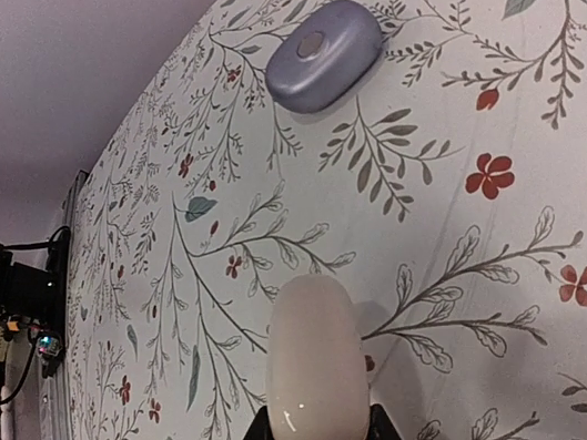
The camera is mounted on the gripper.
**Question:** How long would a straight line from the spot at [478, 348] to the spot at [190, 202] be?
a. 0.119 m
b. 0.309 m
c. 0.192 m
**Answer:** c

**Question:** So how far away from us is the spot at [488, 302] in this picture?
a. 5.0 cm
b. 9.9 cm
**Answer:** b

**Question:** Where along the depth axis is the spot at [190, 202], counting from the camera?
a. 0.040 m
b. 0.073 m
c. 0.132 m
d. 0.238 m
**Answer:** d

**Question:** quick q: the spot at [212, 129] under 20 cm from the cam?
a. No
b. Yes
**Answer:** a

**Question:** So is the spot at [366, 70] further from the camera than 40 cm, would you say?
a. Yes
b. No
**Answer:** b

